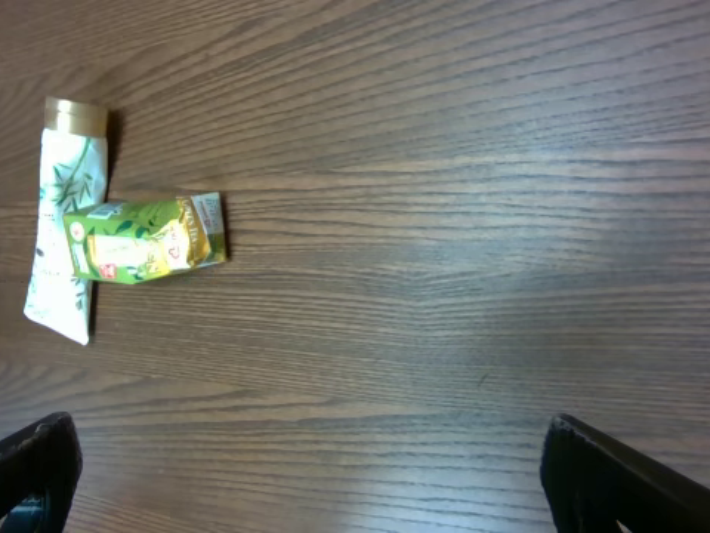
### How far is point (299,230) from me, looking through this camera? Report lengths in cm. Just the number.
34.9

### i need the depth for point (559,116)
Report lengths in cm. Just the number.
29.2

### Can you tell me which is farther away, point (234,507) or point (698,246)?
point (234,507)

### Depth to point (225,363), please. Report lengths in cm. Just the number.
37.5

